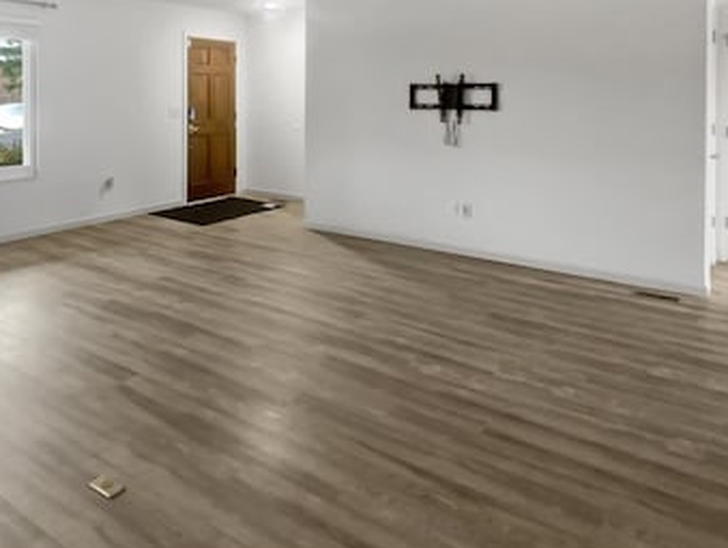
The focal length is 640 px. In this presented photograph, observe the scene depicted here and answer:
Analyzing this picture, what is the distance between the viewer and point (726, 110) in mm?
6024

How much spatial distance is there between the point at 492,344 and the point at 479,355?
0.67ft

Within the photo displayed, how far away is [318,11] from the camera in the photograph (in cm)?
639

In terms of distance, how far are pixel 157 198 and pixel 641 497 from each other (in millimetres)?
6211

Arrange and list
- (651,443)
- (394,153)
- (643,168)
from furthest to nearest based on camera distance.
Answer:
(394,153), (643,168), (651,443)

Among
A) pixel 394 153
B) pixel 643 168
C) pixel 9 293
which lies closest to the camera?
pixel 9 293

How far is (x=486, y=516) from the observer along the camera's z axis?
7.95 feet

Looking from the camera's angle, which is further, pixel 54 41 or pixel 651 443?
pixel 54 41

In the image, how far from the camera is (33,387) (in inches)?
118

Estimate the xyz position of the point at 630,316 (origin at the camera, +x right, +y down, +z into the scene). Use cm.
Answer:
(170, 25, 468)

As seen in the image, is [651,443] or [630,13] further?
[630,13]

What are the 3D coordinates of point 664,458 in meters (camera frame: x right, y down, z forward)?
(1.16, 0.71, 2.92)

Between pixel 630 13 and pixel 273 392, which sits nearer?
pixel 273 392

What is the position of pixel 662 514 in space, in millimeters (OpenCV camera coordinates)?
(992, 808, 2543)

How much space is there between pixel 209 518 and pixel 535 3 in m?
4.84

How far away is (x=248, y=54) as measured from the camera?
8550 mm

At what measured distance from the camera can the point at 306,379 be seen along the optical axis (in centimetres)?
336

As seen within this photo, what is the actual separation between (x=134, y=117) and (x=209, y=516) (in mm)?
5784

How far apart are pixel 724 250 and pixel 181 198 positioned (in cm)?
571

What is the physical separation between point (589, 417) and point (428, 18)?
406 centimetres

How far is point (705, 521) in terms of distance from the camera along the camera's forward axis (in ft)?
8.31

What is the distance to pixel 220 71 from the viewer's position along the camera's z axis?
322 inches

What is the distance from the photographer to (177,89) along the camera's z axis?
24.5ft
